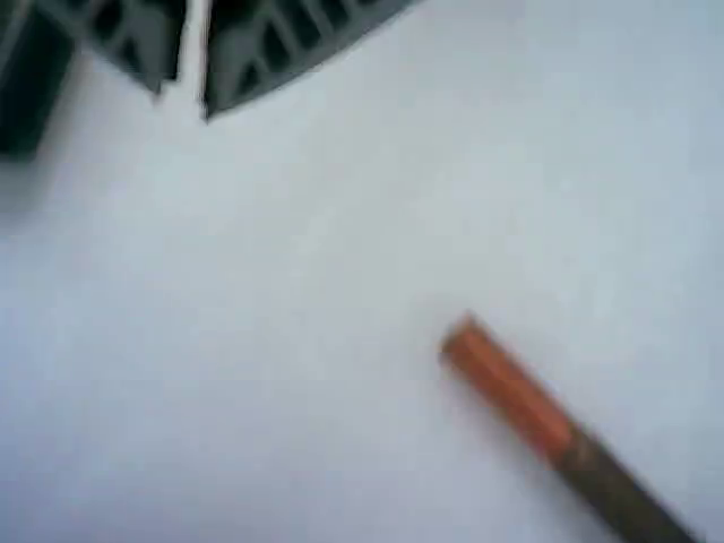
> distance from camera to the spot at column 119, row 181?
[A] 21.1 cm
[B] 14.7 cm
[A] 21.1 cm
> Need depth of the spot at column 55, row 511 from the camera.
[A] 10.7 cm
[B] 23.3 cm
[B] 23.3 cm
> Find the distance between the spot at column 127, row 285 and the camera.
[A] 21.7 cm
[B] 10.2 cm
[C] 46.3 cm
[A] 21.7 cm
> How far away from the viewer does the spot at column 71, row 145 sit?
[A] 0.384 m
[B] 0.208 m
[B] 0.208 m
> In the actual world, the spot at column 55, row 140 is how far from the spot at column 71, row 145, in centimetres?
0.7 cm.
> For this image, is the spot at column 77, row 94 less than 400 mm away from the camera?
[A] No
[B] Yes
[B] Yes
